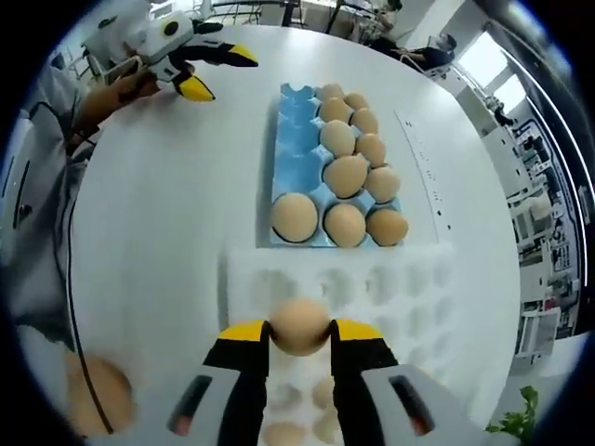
what is distance of point <296, 216> to the camera
[millimeters] Number only. -> 164
What's nearer the camera in this picture, point <421, 240> or point <207, 193>? -> point <207, 193>
What's the distance to point <181, 215> from the camera position? [millimeters] Number only. -> 182
Which of point <364, 103> and point <283, 277> is the camera farther from? -> point <364, 103>
